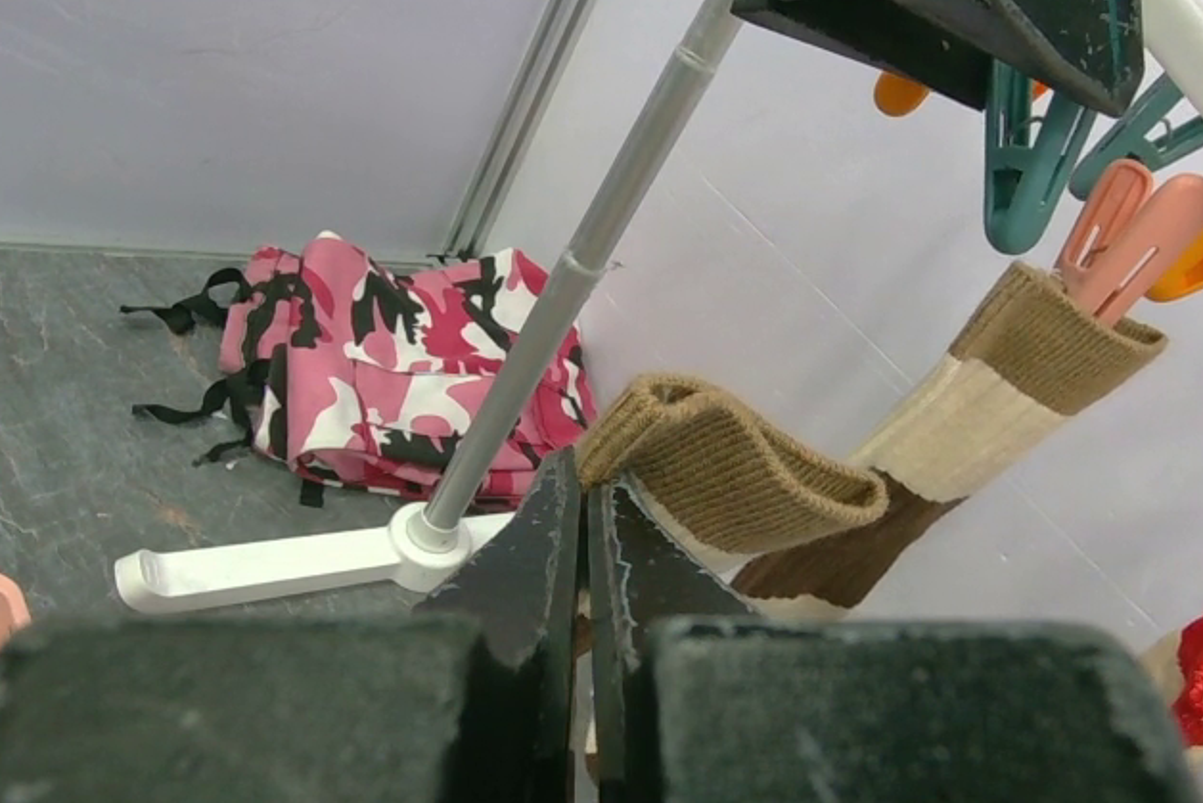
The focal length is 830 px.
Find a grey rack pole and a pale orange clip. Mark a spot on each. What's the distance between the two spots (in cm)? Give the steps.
Grey rack pole: at (692, 64), depth ≈ 36.6 cm
Pale orange clip: at (1138, 225), depth ≈ 20.2 cm
Gap across the image ≈ 13.5 cm
Depth gap = 36.6 − 20.2 = 16.4 cm
Distance = √(gap across the image² + depth gap²) = √(13.5² + 16.4²) = 21.2 cm
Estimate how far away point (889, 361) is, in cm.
58.8
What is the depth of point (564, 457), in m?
0.14
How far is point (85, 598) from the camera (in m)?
0.45
